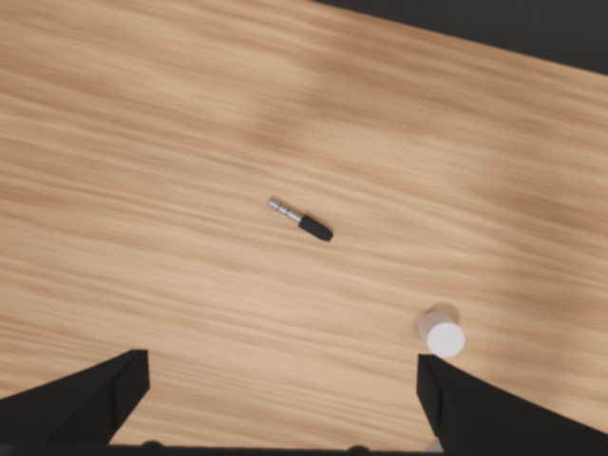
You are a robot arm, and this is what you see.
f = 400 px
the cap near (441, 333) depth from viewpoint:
0.308 m.
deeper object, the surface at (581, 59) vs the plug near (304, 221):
The surface at (581, 59).
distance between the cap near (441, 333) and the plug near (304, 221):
0.137 m.
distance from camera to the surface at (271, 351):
0.339 m.
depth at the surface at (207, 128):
0.310 m.
